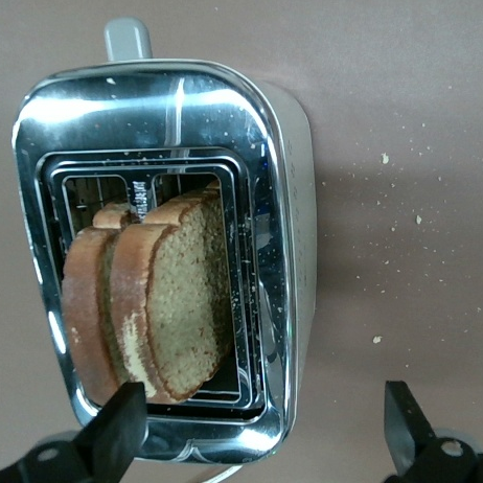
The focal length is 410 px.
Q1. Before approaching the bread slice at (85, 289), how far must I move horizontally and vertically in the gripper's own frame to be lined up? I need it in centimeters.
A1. Go 8.8 centimeters left and 3.5 centimeters up.

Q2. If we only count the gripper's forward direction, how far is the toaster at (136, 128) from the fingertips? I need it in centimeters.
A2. 4.7 centimeters from the fingertips.

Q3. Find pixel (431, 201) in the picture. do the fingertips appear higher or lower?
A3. The fingertips are lower in the picture.

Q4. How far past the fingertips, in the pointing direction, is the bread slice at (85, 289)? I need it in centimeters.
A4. Estimated 3.0 centimeters.

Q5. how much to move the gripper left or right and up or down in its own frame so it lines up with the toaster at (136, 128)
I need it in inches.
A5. Go 2.7 inches left and 4.4 inches up.

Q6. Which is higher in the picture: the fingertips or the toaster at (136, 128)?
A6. In the picture, the toaster at (136, 128) appears higher than the fingertips.

